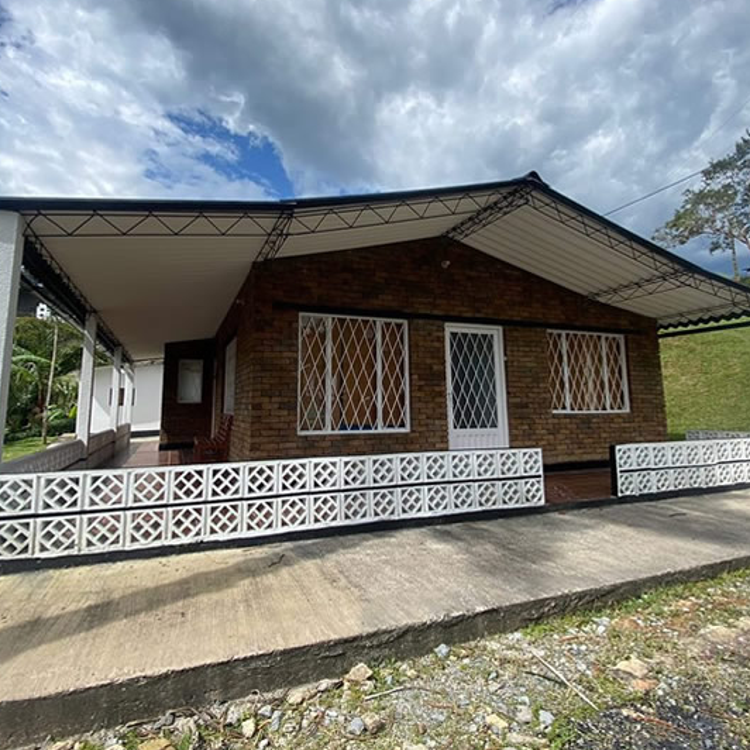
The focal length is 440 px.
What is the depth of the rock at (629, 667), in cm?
248.2
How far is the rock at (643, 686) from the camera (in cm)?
233.0
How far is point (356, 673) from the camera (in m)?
2.39
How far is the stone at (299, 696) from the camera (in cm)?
227.9
